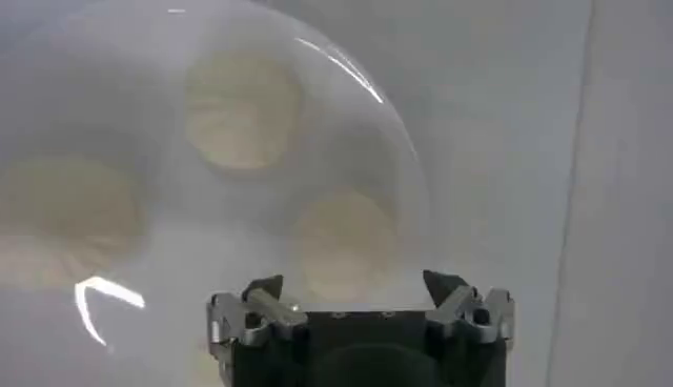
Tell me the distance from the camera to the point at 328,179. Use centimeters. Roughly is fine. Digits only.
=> 26
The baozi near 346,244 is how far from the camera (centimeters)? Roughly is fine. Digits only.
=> 27
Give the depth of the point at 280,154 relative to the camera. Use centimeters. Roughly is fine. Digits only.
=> 25
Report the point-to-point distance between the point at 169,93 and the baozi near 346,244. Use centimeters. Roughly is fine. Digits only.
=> 16
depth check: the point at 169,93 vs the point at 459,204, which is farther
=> point at 459,204
